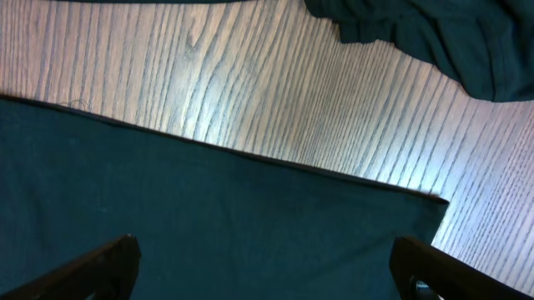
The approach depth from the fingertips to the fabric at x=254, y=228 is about 0.121 metres.
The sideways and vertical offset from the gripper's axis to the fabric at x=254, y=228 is 0.010 metres left and 0.096 metres down.
